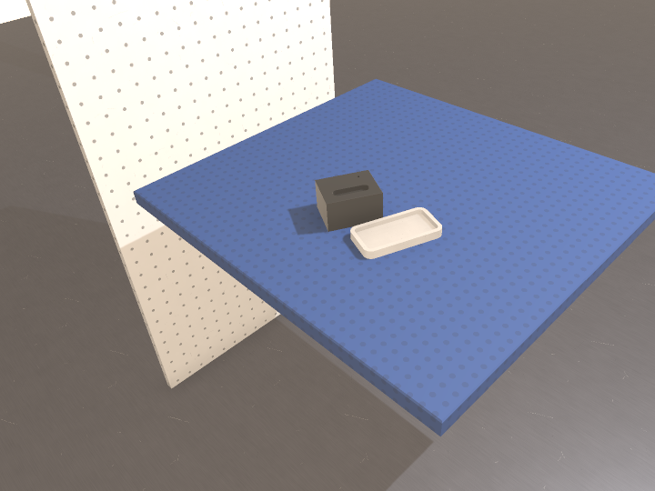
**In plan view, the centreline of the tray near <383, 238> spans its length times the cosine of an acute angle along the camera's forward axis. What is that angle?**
70°

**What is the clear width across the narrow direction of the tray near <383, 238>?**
6 centimetres

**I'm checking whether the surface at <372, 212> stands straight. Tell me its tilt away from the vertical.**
0°

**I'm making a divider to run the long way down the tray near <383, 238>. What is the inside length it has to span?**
12 centimetres

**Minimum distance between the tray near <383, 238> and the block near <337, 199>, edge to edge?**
1 centimetre

